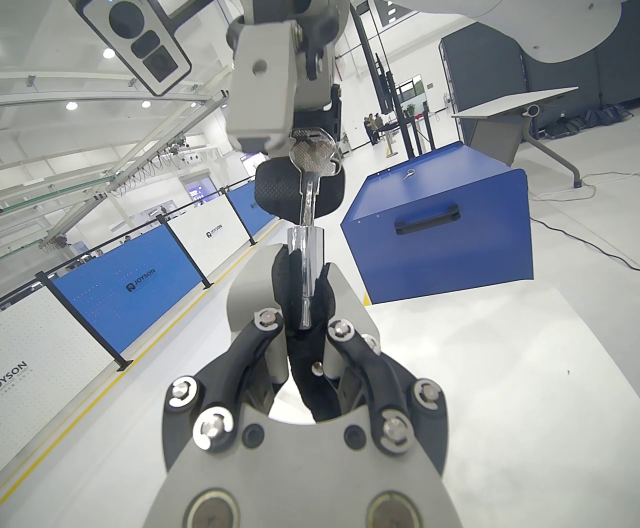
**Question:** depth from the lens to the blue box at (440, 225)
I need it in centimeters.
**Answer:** 55.6 cm

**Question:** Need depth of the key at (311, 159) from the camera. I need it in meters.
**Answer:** 0.135 m

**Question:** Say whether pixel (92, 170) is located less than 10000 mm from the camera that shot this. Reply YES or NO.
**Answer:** YES

